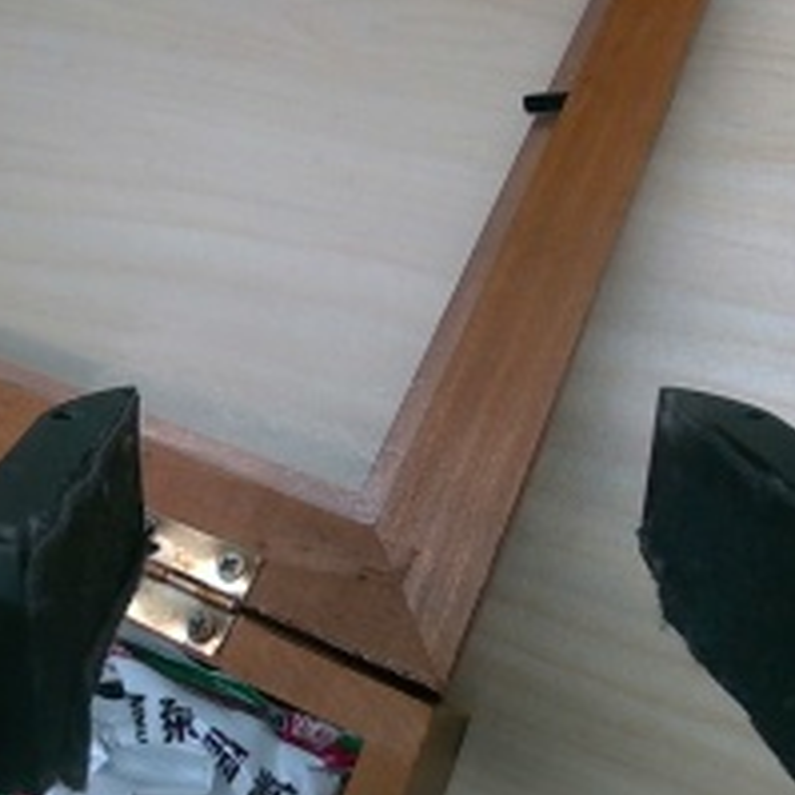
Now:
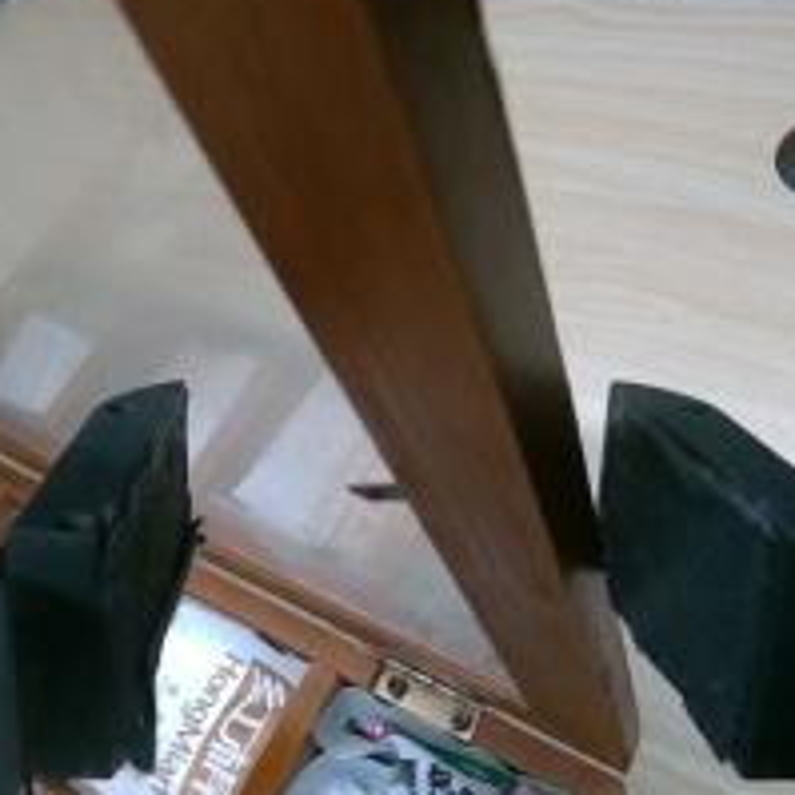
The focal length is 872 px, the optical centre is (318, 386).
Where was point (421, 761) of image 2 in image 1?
[151, 695]
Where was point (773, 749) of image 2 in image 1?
on the gripper
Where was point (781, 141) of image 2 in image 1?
out of view
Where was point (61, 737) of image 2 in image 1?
on the gripper
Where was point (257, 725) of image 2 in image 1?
out of view
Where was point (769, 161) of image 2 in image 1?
out of view
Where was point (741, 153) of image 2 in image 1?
out of view
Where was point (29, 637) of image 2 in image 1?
on the gripper
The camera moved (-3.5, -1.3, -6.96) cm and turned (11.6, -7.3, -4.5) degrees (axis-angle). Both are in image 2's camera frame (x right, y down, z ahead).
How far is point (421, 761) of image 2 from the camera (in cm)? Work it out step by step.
Match in image 1: (151, 695)
Lens distortion: small
Corrected for the turn = (151, 695) rotated by (-11.6, 7.3, 4.5) degrees = (221, 892)
Shift in x = 221 - 421 = -200 px
Pixels from centre = 221 - 318 = -97 px
Depth = (focal length * move right - pixels from centre * move ahead) / shift = (872 * (-3.5) - (-97) * (-6.96)) / (-200) = (-3052 - 675.12) / (-200) = -3727.12 / (-200) = 18.6 cm
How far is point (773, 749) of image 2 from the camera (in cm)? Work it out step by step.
Match in image 1: it moves with the camera, so can't triangulate
Depth by eye ~ 7.2 cm
